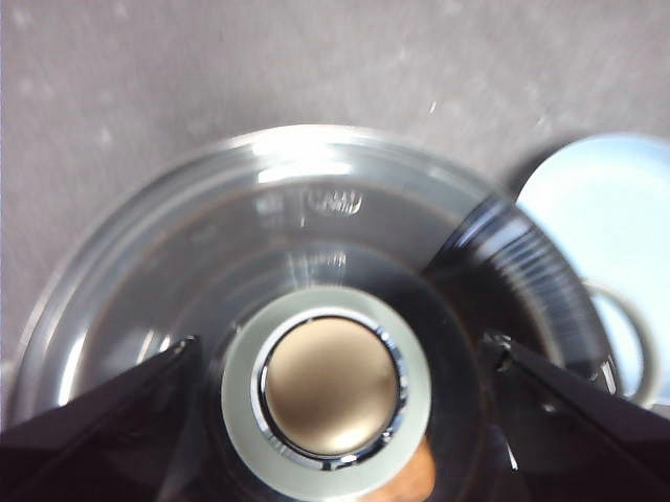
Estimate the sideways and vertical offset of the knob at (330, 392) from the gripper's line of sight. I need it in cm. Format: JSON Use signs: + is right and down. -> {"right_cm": -0.4, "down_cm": 1.6}
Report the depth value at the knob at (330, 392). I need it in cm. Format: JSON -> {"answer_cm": 14.0}
